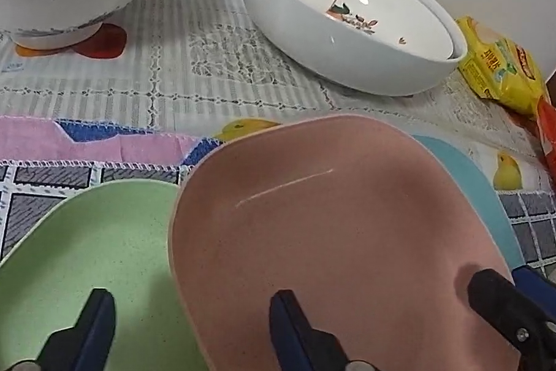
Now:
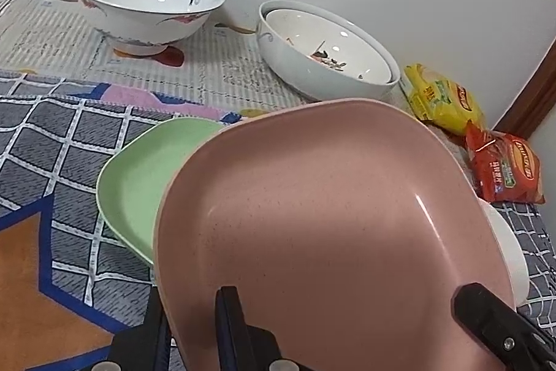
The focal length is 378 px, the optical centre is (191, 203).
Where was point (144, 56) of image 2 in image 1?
[60, 49]
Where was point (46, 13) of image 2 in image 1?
out of view
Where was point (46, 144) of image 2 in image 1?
out of view
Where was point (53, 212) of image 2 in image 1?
out of view
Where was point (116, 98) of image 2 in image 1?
out of view
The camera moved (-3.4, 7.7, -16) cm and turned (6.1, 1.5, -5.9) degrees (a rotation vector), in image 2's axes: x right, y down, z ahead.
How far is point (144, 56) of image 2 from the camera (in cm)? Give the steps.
Match in image 1: (60, 49)
Lens distortion: too large to triangulate
Depth: about 41.1 cm
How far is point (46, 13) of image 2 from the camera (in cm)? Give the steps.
Match in image 1: out of view, so can't triangulate
Depth: about 43.0 cm
